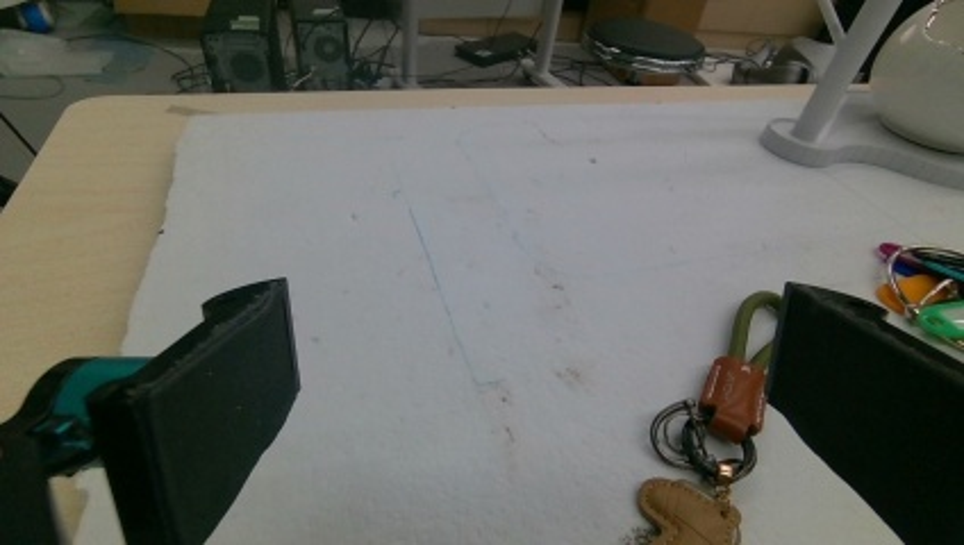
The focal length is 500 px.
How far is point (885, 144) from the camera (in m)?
0.415
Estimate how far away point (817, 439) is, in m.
0.083
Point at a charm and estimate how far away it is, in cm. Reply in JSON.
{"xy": [694, 516], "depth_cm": 17.2}
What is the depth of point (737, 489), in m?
0.188
